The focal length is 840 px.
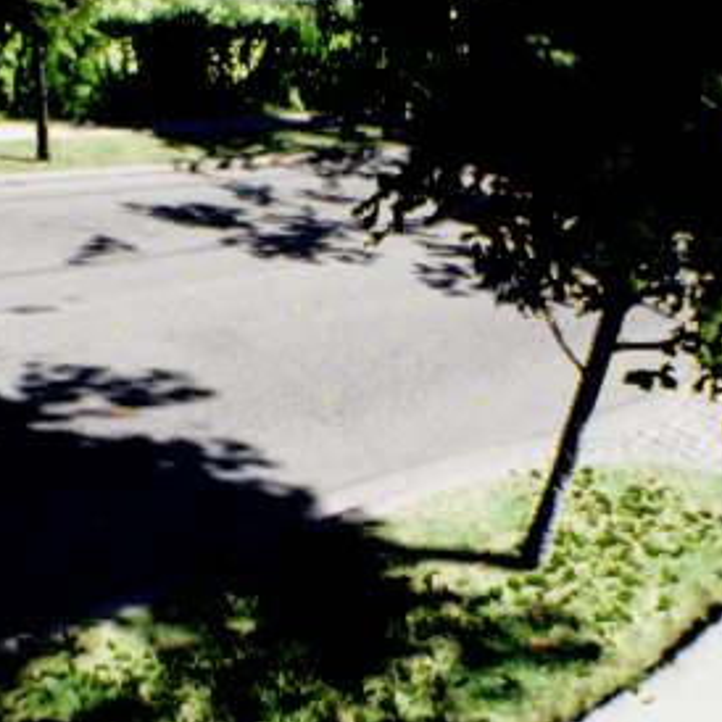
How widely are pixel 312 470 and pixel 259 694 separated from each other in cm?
243

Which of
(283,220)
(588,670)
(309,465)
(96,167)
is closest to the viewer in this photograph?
(588,670)

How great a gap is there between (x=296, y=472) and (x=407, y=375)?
81.7 inches

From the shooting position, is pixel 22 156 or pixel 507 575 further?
pixel 22 156

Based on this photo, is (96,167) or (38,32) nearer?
(38,32)

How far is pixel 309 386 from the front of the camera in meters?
7.68

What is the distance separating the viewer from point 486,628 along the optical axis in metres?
4.92

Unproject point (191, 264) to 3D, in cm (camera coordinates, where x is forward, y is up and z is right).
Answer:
(1014, 109, -204)

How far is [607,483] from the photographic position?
661 centimetres

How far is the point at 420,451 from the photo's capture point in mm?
6866

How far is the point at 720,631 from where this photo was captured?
17.0ft

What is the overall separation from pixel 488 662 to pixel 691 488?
9.34ft

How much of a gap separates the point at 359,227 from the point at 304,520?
7.11 metres

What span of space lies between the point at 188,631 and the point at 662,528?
3.48m

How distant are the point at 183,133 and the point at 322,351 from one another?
9.19 metres

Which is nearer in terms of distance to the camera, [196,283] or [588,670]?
[588,670]

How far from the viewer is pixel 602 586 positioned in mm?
5426

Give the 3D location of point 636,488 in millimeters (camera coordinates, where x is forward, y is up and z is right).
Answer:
(6451, -1004, 2085)

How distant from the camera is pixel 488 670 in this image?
461cm

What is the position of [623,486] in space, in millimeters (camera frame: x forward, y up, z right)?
(6602, -1007, 2032)

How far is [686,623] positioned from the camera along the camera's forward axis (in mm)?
5209

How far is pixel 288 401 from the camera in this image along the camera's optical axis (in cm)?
739

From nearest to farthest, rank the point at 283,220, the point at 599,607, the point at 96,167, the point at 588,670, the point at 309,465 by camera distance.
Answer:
the point at 588,670
the point at 599,607
the point at 309,465
the point at 283,220
the point at 96,167
